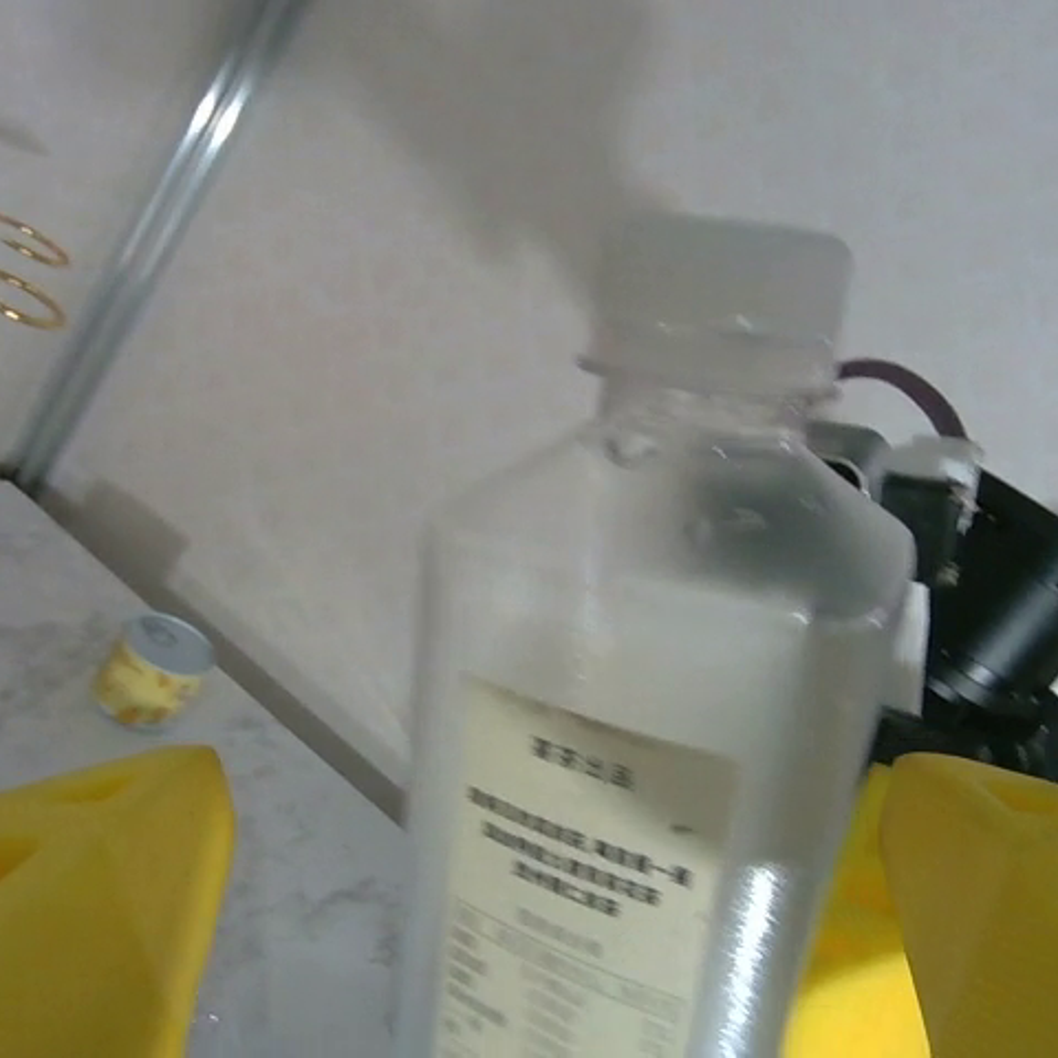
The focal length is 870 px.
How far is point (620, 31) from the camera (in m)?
0.701
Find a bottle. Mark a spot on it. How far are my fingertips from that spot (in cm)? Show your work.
Where the fingertips would meet: at (556, 794), depth ≈ 9.5 cm
Bottle: at (655, 622), depth ≈ 8.8 cm
Forward = object depth - fingertip depth = 8.8 - 9.5 = -0.7 cm
Right of the fingertips ≈ 1.0 cm
Down from the fingertips ≈ -2.0 cm
Distance = √(forward² + right² + down²) = √((-0.7)² + 1.0² + (-2.0)²) = 2.3 cm
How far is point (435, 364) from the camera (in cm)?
78.2
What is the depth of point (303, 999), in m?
0.567
